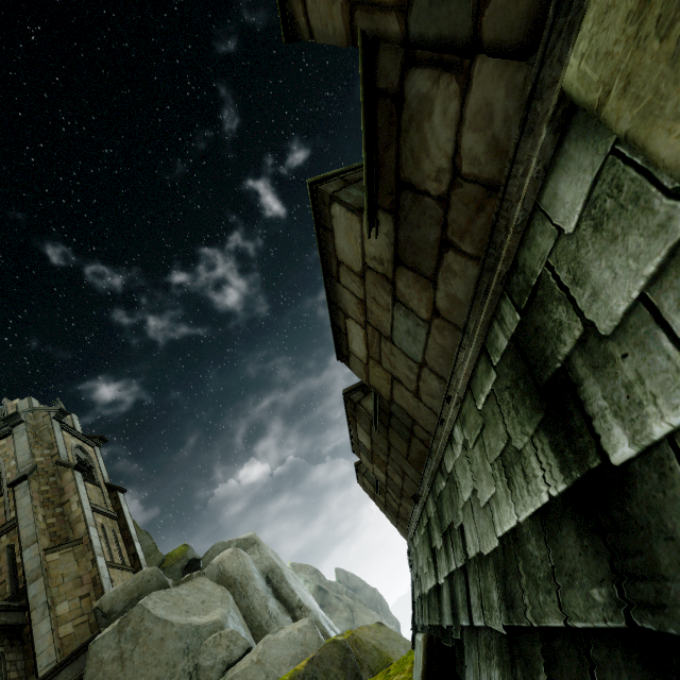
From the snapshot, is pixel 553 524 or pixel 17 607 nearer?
pixel 553 524

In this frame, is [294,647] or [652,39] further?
[294,647]

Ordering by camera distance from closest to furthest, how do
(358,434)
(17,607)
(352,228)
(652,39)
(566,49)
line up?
(652,39) < (566,49) < (352,228) < (358,434) < (17,607)

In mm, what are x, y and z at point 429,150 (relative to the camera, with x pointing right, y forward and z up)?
(496, 1877, 1047)

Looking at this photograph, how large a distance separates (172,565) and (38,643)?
9.53 metres

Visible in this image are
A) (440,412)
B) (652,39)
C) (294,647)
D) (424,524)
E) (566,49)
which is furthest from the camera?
(294,647)

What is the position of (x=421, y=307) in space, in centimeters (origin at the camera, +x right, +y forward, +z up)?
(65, 271, 26)

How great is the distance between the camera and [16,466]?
18.6 m

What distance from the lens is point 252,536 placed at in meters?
23.1

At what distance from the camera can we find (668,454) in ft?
2.77

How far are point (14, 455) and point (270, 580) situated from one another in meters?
16.1

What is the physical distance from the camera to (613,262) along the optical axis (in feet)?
3.22

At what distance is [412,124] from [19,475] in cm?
2463

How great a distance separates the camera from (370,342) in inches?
152

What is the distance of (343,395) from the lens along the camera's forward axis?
5895mm

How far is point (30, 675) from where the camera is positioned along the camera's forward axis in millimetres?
13055

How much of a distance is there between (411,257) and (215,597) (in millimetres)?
18278

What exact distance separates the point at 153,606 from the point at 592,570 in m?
17.4

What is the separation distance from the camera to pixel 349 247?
310 centimetres

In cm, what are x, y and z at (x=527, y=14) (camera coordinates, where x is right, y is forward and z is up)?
(68, 124, 119)

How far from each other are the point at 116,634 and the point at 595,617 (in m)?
17.5

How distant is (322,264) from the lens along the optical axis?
3.74m
